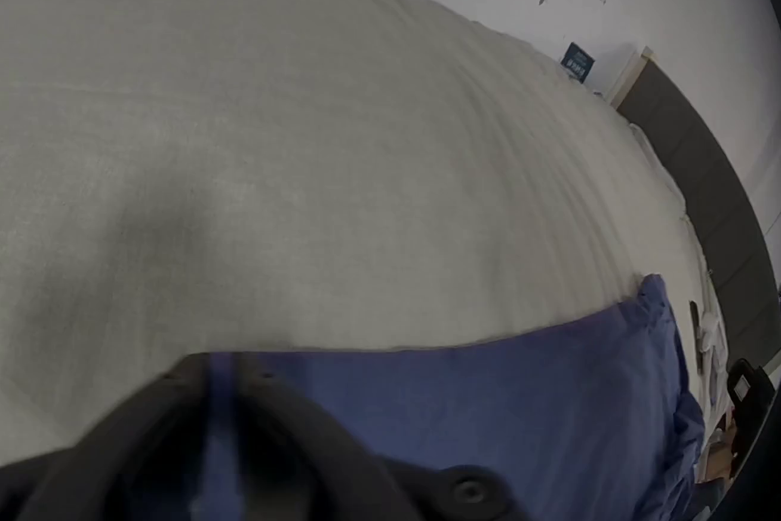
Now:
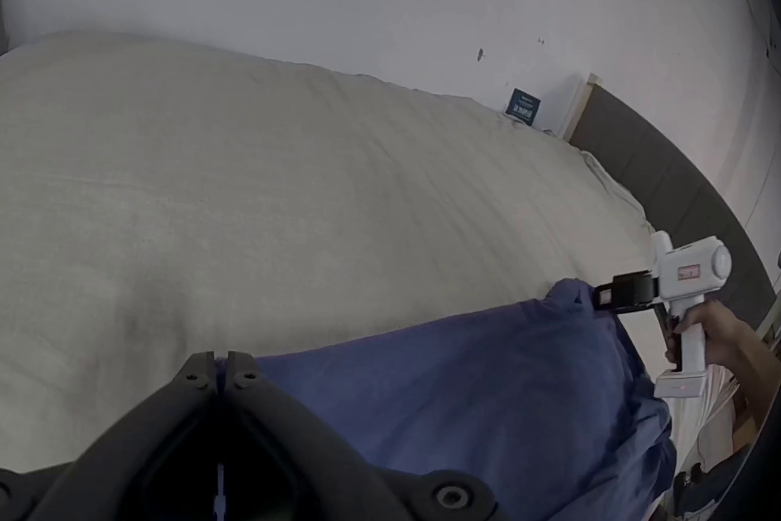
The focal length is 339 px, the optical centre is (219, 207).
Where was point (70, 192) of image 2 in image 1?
[62, 107]
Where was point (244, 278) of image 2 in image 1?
[354, 261]
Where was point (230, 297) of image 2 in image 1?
[336, 297]
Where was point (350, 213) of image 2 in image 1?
[464, 161]
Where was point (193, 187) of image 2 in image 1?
[257, 103]
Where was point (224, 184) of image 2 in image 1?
[301, 102]
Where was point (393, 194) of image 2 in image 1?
[499, 141]
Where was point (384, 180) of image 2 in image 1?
[485, 120]
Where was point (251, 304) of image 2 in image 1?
[369, 308]
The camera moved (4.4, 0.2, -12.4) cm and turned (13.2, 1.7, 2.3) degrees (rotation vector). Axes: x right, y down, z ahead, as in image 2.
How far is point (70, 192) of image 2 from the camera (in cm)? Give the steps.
In image 1: (62, 107)
Lens distortion: too large to triangulate
Estimated depth ≈ 33.1 cm
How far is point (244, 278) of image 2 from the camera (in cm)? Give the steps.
In image 1: (354, 261)
Lens distortion: small
Corrected for the turn = (354, 261) rotated by (-13.2, -1.7, -2.3) degrees = (354, 339)
Disparity in x = 354 − 244 = 110 px
Pixels from centre = 354 − 219 = 135 px
Depth = (focal length × move right − pixels from centre × move ahead) / disparity = (339 × 4.4 − 135 × (-12.4)) / 110 = (1491.6 − (-1674)) / 110 = 3165.6 / 110 = 28.8 cm
